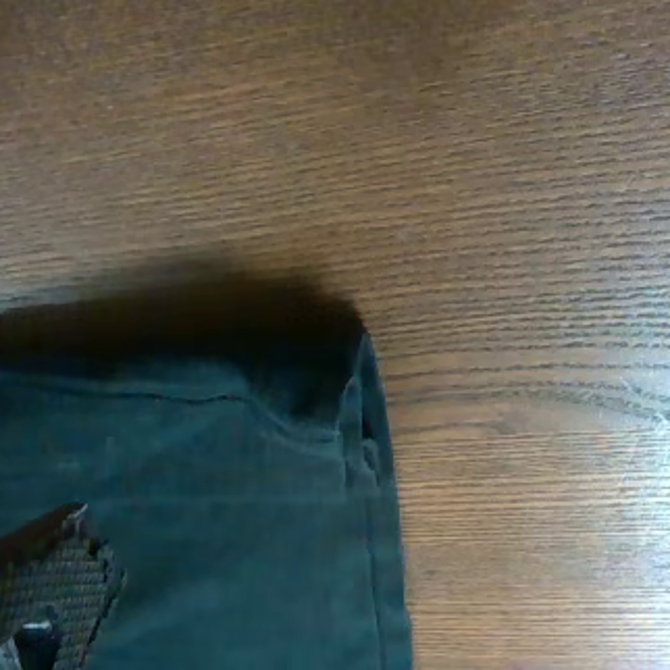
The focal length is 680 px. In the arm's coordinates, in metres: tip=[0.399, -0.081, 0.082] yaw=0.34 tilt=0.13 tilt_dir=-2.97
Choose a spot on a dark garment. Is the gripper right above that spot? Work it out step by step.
Dark garment: at (219, 454)
Spot straight below the gripper: (459, 289)
Gap right in the picture ≈ -0.072 m
Gap up in the picture ≈ -0.058 m
Picture right, in the arm's axes = (cos(yaw), sin(yaw)) = (cos(0.34), sin(0.34)) = (0.943, 0.333)
Picture up, in the arm's axes = (-sin(yaw), cos(yaw)) = (-0.333, 0.943)
Move = gap right × picture right + gap up × picture up = -0.072 × (0.943, 0.333) + (-0.058) × (-0.333, 0.943) = (-0.049, -0.079) m
Target = tip + move = (0.399, -0.081) + (-0.049, -0.079) = (0.350, -0.160) m
Distance to move = √((-0.049)² + (-0.079)²) = 0.093 m
Lined up (within 0.02 m)? 0.093 ≥ 0.02, so no
